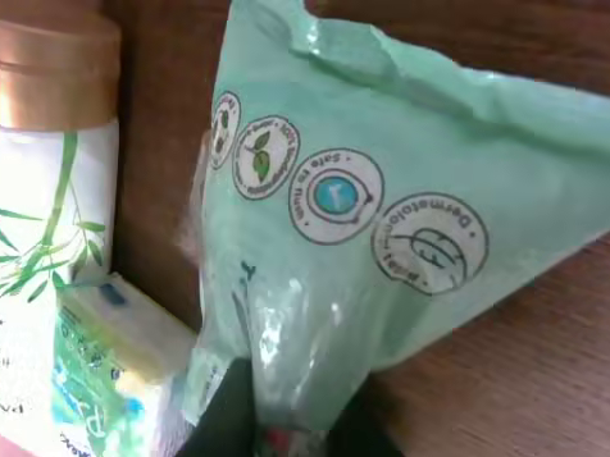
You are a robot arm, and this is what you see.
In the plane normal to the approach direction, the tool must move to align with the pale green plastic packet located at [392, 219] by 1.9 cm to the right and 4.2 cm up.
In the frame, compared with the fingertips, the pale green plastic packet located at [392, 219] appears higher.
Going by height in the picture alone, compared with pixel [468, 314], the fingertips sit lower.
